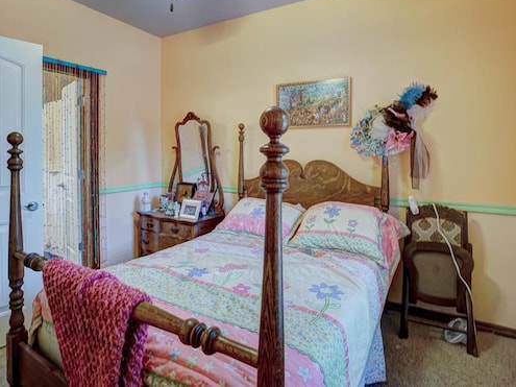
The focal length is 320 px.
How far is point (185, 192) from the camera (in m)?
3.406
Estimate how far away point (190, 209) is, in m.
3.035
